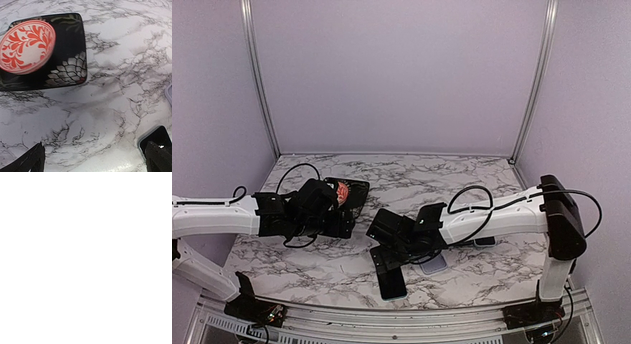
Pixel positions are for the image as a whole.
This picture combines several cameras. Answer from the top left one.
<question>In this picture, how far from the camera is the red-and-white patterned bowl seen at (25, 47), in m?</question>
<answer>0.224m</answer>
<question>quick q: the spot at (33, 138) under 0.09m from the cam? Answer yes or no.</question>
<answer>no</answer>
<question>The red-and-white patterned bowl seen at (25, 47) is how far from the black square plate seen at (68, 43), in m?</question>
<answer>0.093m</answer>
<question>How far does the camera sit from the spot at (84, 84), in m?</question>
<answer>0.232m</answer>
<question>The spot at (33, 138) from the spot at (23, 61), distance, in m?</question>
<answer>0.148m</answer>
<question>Give the depth of the black square plate seen at (68, 43) relative to the camera. Give it in m.</question>
<answer>0.249m</answer>
<question>Give an estimate of the distance between the spot at (138, 112) and the spot at (60, 100). Give it in m.</question>
<answer>0.154m</answer>
